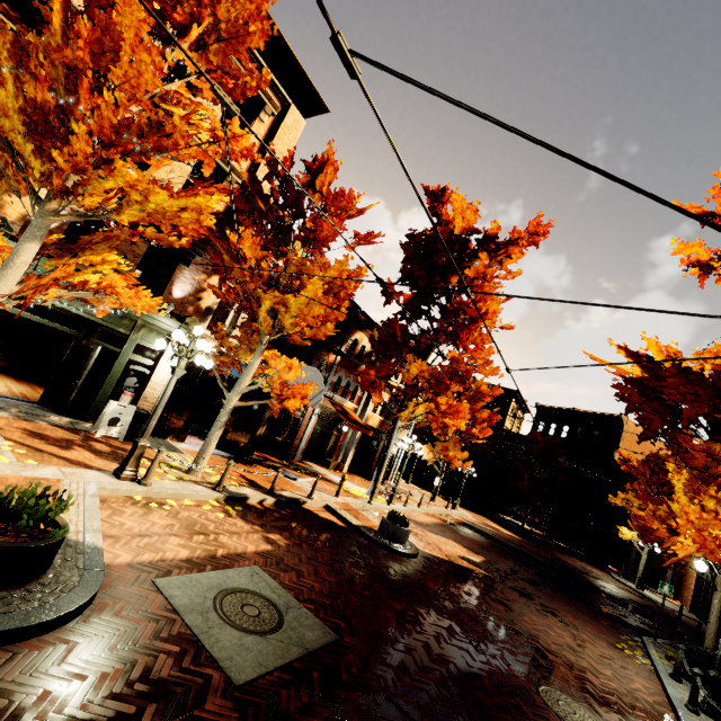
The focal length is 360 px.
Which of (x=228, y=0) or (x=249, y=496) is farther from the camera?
(x=249, y=496)

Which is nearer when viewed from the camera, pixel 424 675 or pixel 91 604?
pixel 91 604

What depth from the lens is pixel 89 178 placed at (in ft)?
19.0

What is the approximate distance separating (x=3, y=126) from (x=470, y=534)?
22.7 m

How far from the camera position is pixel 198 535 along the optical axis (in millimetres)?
6969

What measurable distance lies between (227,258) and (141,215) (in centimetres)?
385

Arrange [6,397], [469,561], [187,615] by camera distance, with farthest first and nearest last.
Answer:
[469,561] > [6,397] > [187,615]

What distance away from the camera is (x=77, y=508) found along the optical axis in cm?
586

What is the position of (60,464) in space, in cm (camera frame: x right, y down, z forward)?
(-608, 211, 730)

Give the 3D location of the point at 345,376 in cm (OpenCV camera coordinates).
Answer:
(-93, 100, 2200)

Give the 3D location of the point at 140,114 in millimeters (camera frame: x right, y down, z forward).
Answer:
(-3747, -4188, 6133)

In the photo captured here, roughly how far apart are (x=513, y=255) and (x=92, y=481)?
1956 cm

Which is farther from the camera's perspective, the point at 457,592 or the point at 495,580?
the point at 495,580

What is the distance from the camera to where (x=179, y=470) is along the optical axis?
9914 mm

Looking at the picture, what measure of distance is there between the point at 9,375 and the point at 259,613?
1329 cm

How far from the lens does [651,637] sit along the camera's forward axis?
13648mm

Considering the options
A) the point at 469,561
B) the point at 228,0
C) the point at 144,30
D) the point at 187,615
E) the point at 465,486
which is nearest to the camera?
the point at 187,615

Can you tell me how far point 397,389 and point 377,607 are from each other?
460 inches

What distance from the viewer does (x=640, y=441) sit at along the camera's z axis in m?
13.8

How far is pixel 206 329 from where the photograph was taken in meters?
13.3

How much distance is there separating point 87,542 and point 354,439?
736 inches

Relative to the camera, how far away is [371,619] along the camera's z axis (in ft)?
21.3

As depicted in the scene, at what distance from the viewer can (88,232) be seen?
54.7ft
